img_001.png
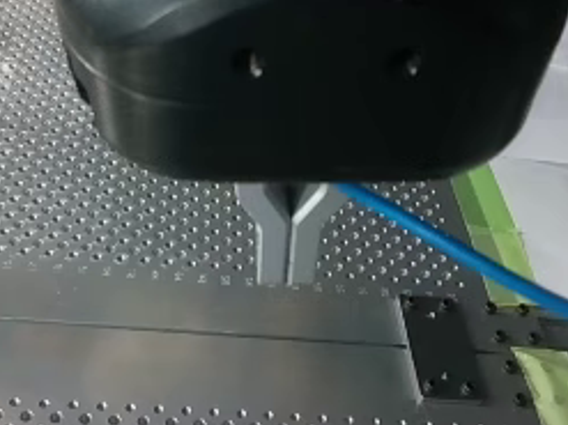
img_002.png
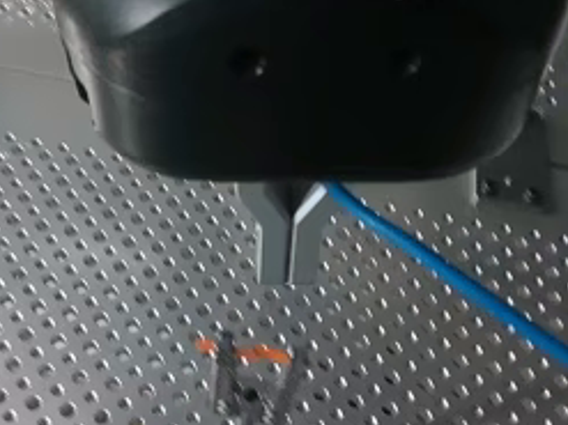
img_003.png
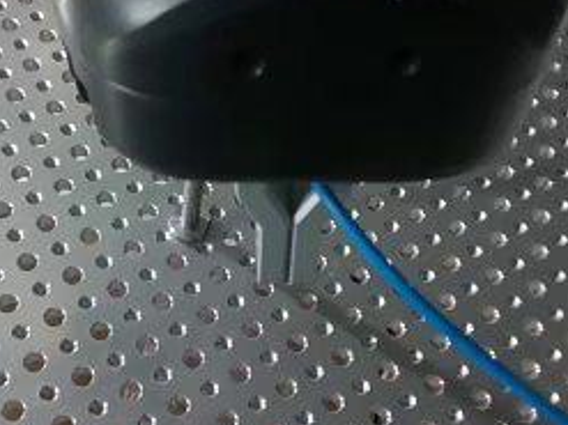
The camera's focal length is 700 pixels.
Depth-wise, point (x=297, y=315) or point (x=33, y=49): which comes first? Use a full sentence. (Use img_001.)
When point (x=297, y=315) and point (x=33, y=49) are compared by distance to the camera, the closer is point (x=297, y=315).
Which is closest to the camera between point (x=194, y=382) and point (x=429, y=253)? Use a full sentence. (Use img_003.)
Between point (x=194, y=382) and point (x=429, y=253), the lens is nearest to point (x=194, y=382).
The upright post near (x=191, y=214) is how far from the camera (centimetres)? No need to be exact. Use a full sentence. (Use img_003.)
Relative to the camera, the upright post near (x=191, y=214) sits at a depth of 30 cm.
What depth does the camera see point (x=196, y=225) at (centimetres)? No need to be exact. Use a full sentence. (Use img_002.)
Seen from the camera, point (x=196, y=225) lies at a depth of 47 cm.
